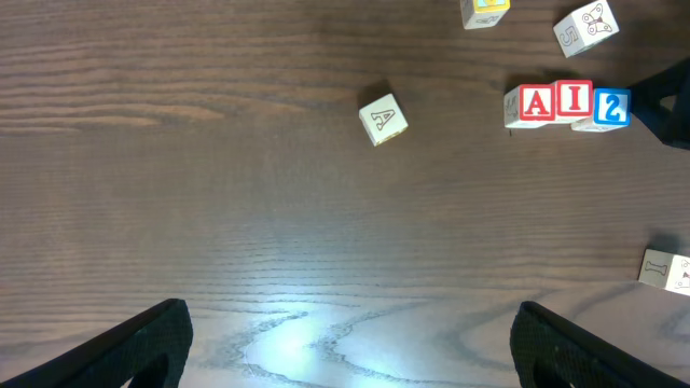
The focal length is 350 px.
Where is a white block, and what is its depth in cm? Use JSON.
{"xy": [664, 271], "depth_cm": 28.7}
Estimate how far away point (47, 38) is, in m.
0.319
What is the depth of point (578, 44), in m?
0.289
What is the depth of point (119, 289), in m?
0.318
